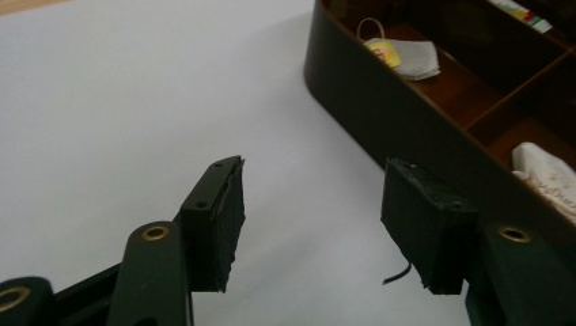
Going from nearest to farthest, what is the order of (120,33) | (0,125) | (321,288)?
(321,288)
(0,125)
(120,33)

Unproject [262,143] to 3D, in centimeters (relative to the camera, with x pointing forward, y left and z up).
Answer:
(19.0, 1.6, 1.3)

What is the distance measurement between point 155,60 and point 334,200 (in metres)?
0.17

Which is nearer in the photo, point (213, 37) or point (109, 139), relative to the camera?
point (109, 139)

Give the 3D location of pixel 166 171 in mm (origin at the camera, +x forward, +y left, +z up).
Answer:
(174, 72, -5)

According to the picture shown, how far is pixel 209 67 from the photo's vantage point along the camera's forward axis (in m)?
0.22

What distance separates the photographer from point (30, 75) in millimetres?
200

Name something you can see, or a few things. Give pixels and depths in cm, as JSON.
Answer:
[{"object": "tray wall", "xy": [381, 122], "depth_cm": 16.5}]

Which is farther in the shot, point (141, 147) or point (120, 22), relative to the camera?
point (120, 22)

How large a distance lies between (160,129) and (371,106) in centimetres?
13.0

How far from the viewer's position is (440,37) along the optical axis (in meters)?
0.24

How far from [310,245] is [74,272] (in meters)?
0.12

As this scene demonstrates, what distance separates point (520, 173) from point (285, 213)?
14.5 centimetres

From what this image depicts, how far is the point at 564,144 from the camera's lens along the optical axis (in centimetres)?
20.5

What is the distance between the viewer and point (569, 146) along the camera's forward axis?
20.4cm

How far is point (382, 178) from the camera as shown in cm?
18.3

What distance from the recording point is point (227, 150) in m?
0.18

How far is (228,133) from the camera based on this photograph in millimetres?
191
